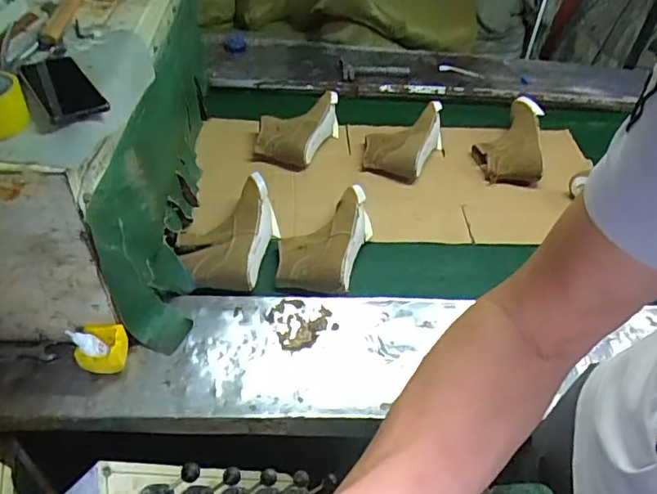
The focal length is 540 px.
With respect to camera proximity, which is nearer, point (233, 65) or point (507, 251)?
point (507, 251)

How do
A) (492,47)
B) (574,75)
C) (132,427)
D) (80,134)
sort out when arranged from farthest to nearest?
(492,47), (574,75), (132,427), (80,134)

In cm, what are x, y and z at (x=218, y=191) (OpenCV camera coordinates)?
(-25.2, -12.6, 123.0)

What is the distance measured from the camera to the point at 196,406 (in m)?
0.803

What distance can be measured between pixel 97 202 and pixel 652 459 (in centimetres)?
68.1

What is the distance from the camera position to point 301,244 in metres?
1.048

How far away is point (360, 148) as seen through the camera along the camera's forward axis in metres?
1.309

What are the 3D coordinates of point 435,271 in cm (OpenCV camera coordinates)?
(22.4, 5.0, 112.0)

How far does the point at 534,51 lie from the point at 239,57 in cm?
144.6

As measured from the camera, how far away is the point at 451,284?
1.111 metres

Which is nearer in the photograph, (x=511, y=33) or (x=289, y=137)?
(x=289, y=137)

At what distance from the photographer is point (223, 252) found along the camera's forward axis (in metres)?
0.995

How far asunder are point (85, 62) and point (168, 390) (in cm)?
49.9

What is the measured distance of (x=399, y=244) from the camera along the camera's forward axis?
44.94 inches

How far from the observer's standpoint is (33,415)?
77.1 centimetres

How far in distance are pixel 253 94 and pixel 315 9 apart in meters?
0.885

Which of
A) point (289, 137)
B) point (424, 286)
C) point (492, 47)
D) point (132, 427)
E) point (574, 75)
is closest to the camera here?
point (132, 427)

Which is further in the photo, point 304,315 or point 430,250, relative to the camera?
point 430,250

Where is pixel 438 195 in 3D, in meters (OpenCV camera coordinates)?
(0.254, -0.118, 1.240)

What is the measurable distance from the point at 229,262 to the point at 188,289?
0.087 metres

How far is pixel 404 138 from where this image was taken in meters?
1.284

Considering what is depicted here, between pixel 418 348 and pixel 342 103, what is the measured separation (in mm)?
748

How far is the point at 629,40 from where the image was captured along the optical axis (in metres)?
2.240
